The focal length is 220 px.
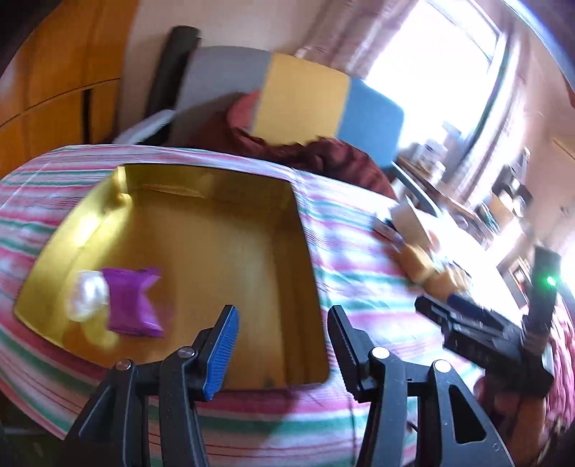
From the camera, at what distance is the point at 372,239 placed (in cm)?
37.1

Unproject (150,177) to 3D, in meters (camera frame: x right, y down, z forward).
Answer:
(-0.203, -0.112, 0.283)

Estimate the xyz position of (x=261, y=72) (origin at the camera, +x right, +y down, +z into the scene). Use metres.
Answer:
(-0.090, -0.772, 0.727)

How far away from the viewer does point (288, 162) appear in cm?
71.2

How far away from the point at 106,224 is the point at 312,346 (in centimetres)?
29.3

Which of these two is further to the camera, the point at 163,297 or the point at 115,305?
the point at 163,297

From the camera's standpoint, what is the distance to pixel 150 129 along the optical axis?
588 millimetres

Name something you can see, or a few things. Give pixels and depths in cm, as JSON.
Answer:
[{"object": "purple packet", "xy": [130, 301], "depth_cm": 14.2}, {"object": "gold tray", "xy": [200, 179], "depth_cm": 29.9}]

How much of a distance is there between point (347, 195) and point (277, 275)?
313 millimetres

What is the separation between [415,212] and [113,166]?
596mm

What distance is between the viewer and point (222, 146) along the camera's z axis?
0.661 metres

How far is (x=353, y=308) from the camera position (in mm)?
244

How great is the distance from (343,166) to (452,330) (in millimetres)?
644

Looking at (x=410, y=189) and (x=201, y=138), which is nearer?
(x=201, y=138)

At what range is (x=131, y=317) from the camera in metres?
0.140

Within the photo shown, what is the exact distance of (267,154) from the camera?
667 millimetres

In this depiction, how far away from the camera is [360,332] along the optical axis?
0.091m
